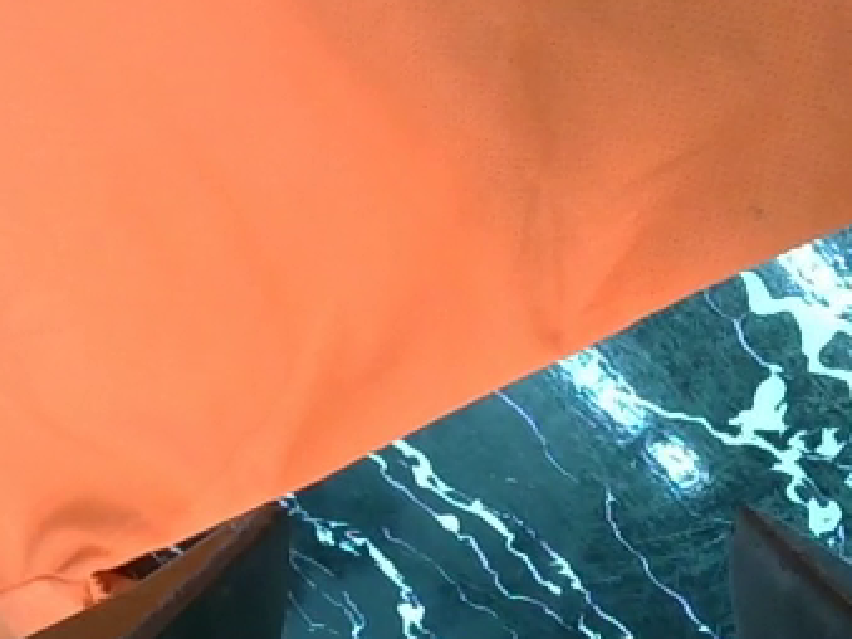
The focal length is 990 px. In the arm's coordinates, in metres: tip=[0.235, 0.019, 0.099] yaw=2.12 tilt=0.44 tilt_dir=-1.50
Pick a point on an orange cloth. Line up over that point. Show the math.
Orange cloth: pixel (174, 139)
Going straight down, the gripper lands at: (654, 273)
Error right in the picture ≈ -0.124 m
Error up in the picture ≈ 0.008 m
Picture right, in the arm's axes = (cos(yaw), sin(yaw)) = (cos(2.12), sin(2.12)) = (-0.522, 0.853)
Picture up, in the arm's axes = (-sin(yaw), cos(yaw)) = (-0.853, -0.522)
Move = error right · picture right + error up · picture up = -0.124 · (-0.522, 0.853) + 0.008 · (-0.853, -0.522) = (0.058, -0.110) m
New position = tip + move = (0.235, 0.019) + (0.058, -0.110) = (0.293, -0.091) m
Distance to move = √(0.058² + (-0.110)²) = 0.124 m
Lined up before the move (within 0.02 m)? 0.124 ≥ 0.02, so no
